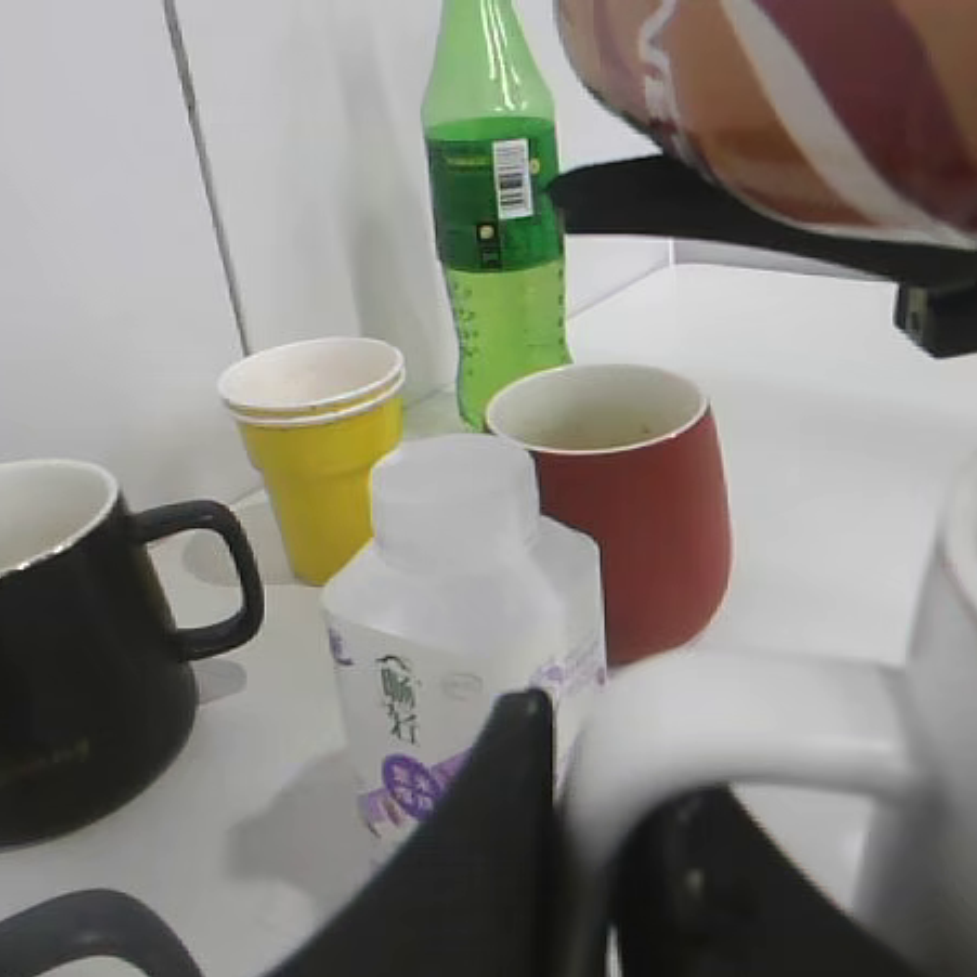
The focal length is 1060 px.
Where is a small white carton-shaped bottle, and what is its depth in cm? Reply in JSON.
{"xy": [462, 629], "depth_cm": 23.7}
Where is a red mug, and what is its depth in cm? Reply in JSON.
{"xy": [614, 499], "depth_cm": 33.7}
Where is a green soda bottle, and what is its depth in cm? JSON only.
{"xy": [497, 206], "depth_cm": 47.4}
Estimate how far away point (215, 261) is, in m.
0.476
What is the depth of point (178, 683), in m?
0.345
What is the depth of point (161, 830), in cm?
31.6
